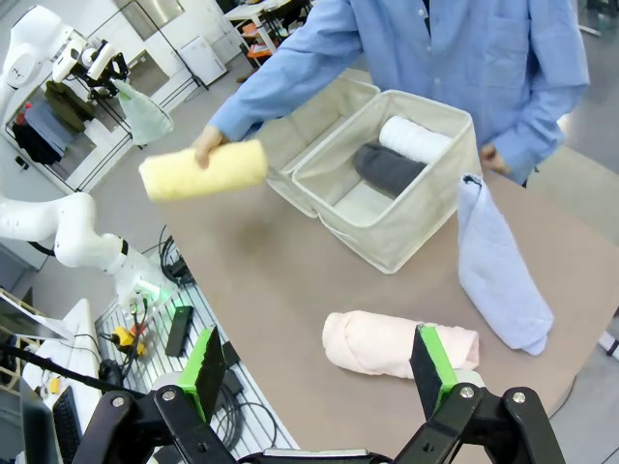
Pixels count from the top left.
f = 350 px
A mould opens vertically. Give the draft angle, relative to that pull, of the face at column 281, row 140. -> 2 degrees
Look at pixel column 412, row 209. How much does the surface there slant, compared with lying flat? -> 88 degrees
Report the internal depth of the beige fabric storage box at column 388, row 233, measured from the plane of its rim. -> 139mm
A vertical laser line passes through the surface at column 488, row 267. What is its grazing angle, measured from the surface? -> 24 degrees
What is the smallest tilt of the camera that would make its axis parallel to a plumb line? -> 43 degrees
